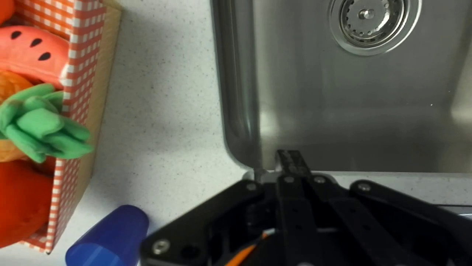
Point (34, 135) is 13 centimetres above the counter.
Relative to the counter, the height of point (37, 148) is 13 centimetres.
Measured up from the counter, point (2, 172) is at 10 centimetres.
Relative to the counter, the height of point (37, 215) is 10 centimetres.
